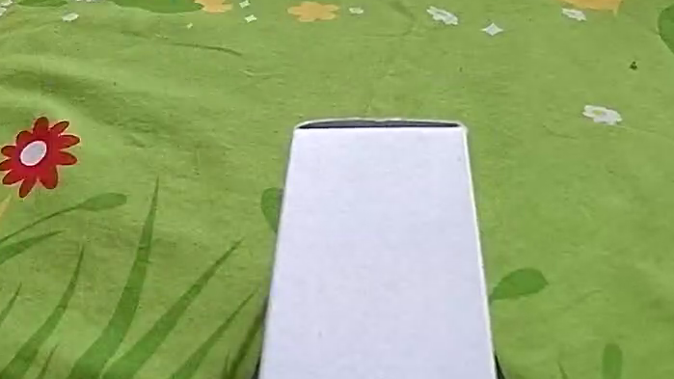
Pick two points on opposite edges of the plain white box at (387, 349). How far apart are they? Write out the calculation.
Real span: about 3.5 cm
Edge pixels: (261, 361), (492, 340)
Span in pixels = sqrt((492 - 261)^2 + (361 - 340)^2) = 232 px
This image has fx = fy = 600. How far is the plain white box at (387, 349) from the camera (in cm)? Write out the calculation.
Depth = focal length * real span / span in pixels = 600 * 3.5 / 232 = 9.1 cm
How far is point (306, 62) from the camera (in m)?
0.21
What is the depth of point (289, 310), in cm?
9.2
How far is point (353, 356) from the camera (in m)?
0.09
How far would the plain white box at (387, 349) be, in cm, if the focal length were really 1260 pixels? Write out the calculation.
Depth = focal length * real span / span in pixels = 1260 * 3.5 / 232 = 19.0 cm
